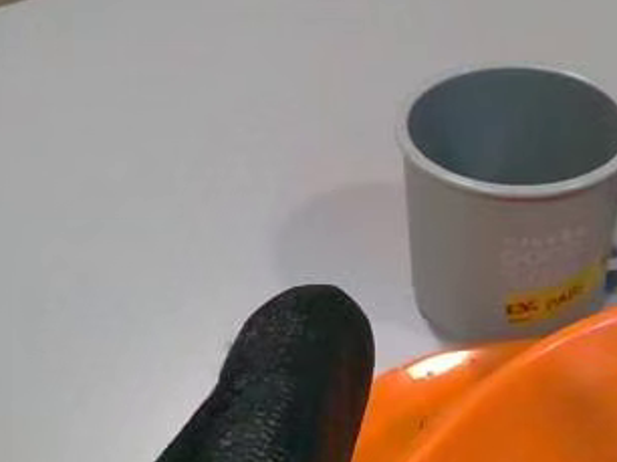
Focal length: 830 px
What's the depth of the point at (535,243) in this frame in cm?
roughly 27cm
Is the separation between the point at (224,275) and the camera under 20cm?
no
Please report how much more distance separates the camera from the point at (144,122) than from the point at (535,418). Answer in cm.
roughly 25cm
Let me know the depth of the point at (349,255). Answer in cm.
roughly 37cm
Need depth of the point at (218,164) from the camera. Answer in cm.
roughly 43cm
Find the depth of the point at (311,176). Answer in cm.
roughly 42cm
